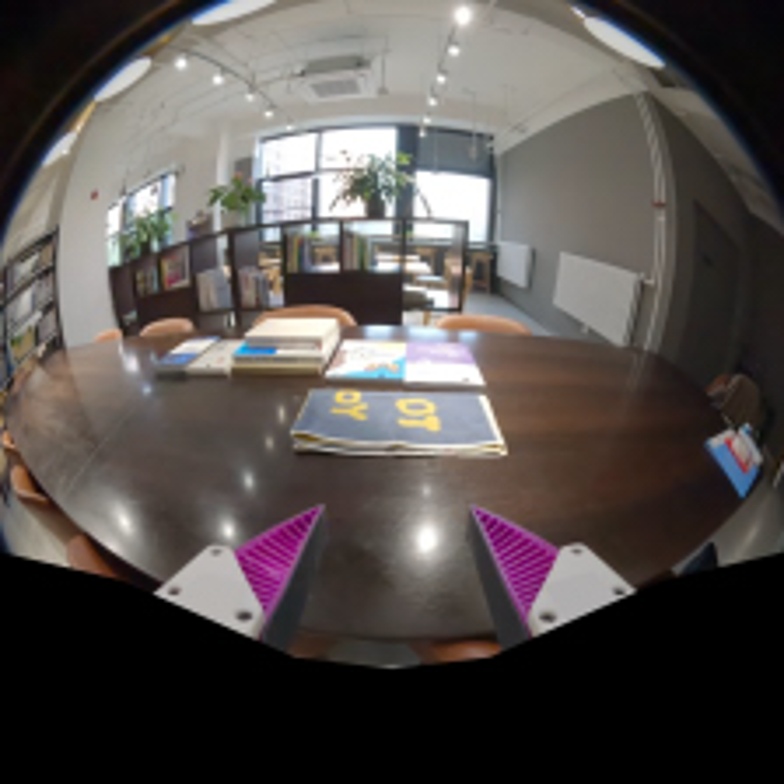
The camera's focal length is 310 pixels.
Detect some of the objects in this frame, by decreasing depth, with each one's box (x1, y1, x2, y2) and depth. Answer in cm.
- white radiator: [497, 242, 532, 287]; 460.8 cm
- white radiator: [553, 252, 640, 346]; 225.6 cm
- dark wooden bookshelf: [108, 217, 469, 336]; 177.6 cm
- green potted plant: [210, 172, 266, 228]; 164.1 cm
- green potted plant: [329, 150, 430, 217]; 152.2 cm
- brown chair: [252, 304, 357, 326]; 114.2 cm
- brown chair: [140, 318, 196, 336]; 113.1 cm
- brown chair: [438, 315, 532, 336]; 112.6 cm
- stack of books: [231, 318, 340, 374]; 74.6 cm
- stack of books: [290, 388, 508, 458]; 54.5 cm

